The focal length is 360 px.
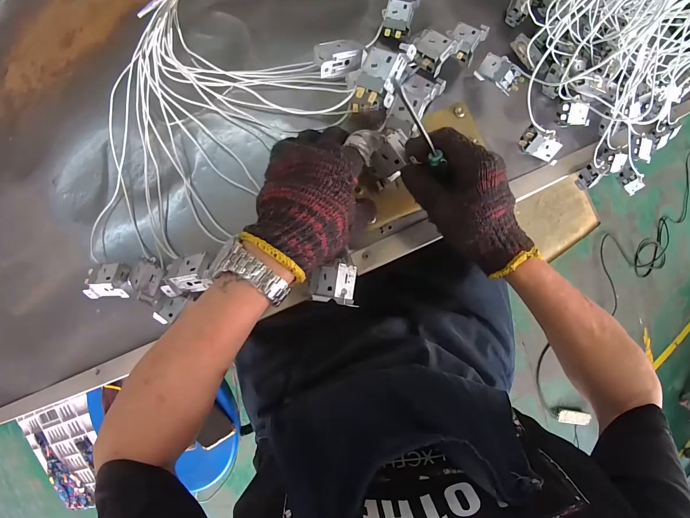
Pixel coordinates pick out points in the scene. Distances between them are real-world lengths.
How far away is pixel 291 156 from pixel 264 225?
6.9 cm

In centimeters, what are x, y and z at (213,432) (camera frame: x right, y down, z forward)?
(-22.2, 29.4, 52.8)

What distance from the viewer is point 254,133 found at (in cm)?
37.6

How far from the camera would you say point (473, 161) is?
26.9 cm

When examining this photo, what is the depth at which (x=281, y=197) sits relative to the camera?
0.902 feet

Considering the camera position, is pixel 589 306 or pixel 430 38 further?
pixel 430 38

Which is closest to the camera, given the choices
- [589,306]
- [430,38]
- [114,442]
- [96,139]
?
[114,442]

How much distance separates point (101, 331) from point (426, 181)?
0.404m

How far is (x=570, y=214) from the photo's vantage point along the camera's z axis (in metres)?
1.140

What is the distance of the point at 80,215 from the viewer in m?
0.364

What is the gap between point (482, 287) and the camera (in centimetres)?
45.8

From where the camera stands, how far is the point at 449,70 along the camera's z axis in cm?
40.5

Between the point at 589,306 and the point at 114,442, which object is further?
the point at 589,306

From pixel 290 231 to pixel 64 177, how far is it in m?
0.369

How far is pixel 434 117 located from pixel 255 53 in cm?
23.3

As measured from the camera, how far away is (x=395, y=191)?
0.379 meters

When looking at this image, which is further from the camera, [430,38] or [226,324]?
[430,38]

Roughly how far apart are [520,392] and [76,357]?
136.7 cm

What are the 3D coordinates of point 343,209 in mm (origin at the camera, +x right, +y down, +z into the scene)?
(-1, -39, 282)

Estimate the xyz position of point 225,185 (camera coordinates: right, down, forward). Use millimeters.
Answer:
(-130, -80, 371)

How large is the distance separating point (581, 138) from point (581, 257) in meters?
0.948

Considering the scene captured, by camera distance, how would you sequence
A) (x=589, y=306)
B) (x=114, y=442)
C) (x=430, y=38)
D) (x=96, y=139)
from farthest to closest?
(x=96, y=139) → (x=430, y=38) → (x=589, y=306) → (x=114, y=442)

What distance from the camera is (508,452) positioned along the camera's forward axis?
237mm
